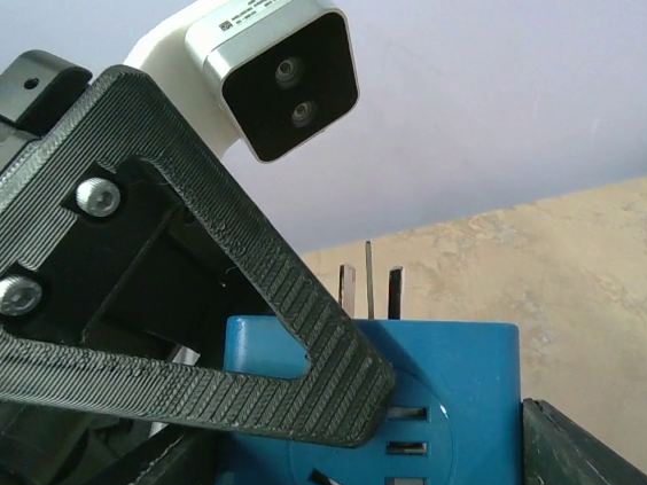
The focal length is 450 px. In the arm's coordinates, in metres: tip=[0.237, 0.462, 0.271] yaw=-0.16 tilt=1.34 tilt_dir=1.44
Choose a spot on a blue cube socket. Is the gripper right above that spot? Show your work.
Blue cube socket: at (434, 482)
Where the gripper would land: (370, 428)
Offset right in the picture ~ 0.012 m
Offset up in the picture ~ -0.014 m
Picture right, in the arm's axes = (cos(yaw), sin(yaw)) = (cos(-0.16), sin(-0.16)) = (0.987, -0.159)
Picture up, in the arm's axes = (-sin(yaw), cos(yaw)) = (0.159, 0.987)
Move = offset right * picture right + offset up * picture up = 0.012 * (0.987, -0.159) + (-0.014) * (0.159, 0.987) = (0.010, -0.016) m
Target = tip + move = (0.237, 0.462) + (0.010, -0.016) = (0.247, 0.446) m
Length of the move = sqrt(0.010**2 + (-0.016)**2) = 0.019 m
Lined up (within 0.02 m)? 0.019 < 0.02, so yes
